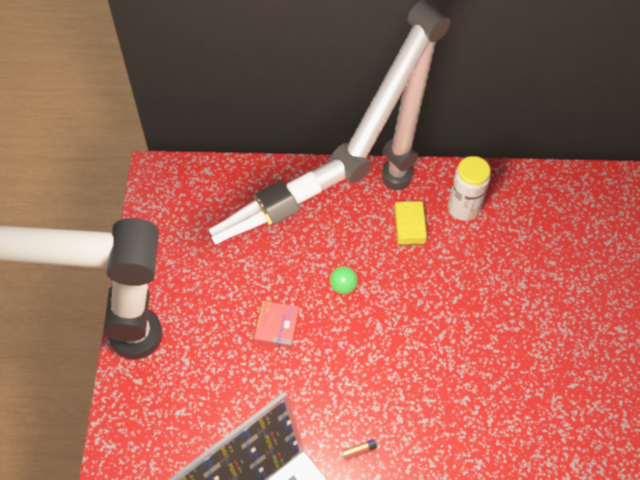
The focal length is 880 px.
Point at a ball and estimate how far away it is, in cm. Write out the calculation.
Pixel: (343, 280)
Opposite edges: (330, 280), (357, 280)
Size in pixels = 357 − 330 = 27 px
True size ≈ 5.4 cm
Depth = focal length × true size ÷ size in pixels = 880 × 5.4 ÷ 27 = 176.0 cm
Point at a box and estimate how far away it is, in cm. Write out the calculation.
Pixel: (276, 325)
Opposite edges: (273, 346), (280, 304)
Size in pixels = √((280 − 273)² + (346 − 304)²) = 43 px
True size ≈ 8.7 cm
Depth = focal length × true size ÷ size in pixels = 880 × 8.7 ÷ 43 = 178.0 cm
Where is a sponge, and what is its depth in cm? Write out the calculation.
Pixel: (410, 223)
Opposite edges: (408, 202), (412, 244)
Size in pixels = √((412 − 408)² + (244 − 202)²) = 42 px
True size ≈ 9.4 cm
Depth = focal length × true size ÷ size in pixels = 880 × 9.4 ÷ 42 = 197.0 cm
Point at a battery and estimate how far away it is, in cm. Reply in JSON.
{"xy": [359, 448], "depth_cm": 162.8}
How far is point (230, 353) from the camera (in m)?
1.74
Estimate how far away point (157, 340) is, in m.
1.73
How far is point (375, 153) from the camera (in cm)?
221.8
